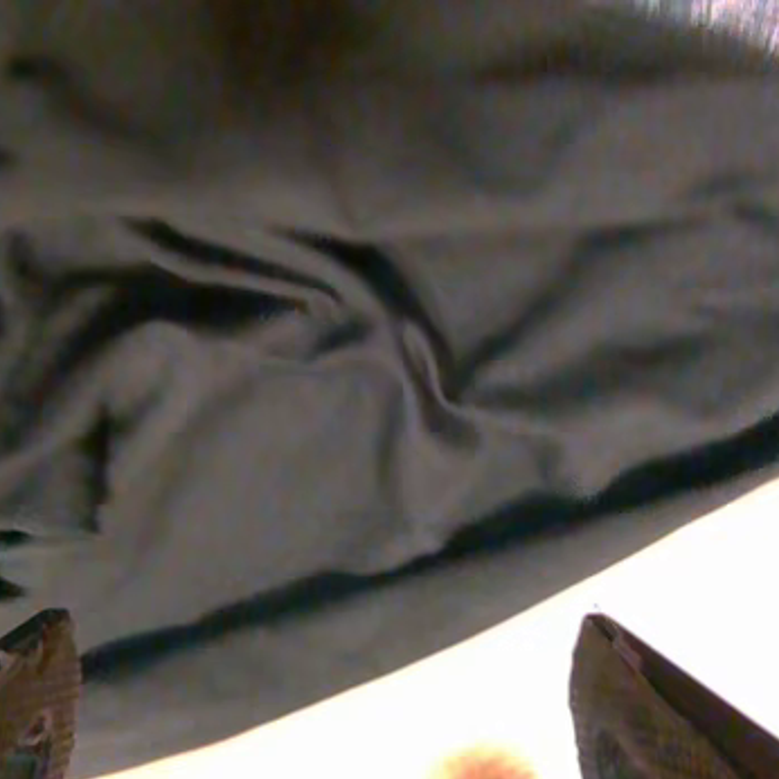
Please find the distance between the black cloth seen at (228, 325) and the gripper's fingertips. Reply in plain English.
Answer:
The gap from the gripper tips to the black cloth seen at (228, 325) is around 120mm.
